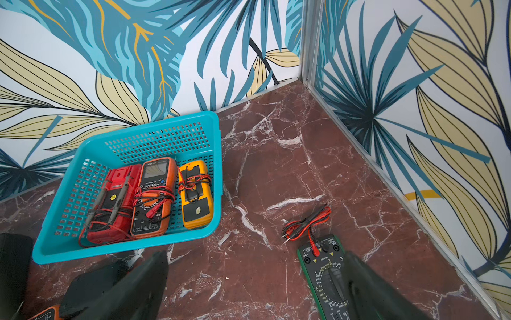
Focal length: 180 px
For a grab at the centre of this view, which way should the robot correct to get the orange multimeter located at (155, 197), left or right? left
Relative to the orange multimeter located at (155, 197), does the gripper go toward or away from it when sliding slightly right in the camera's view? away from
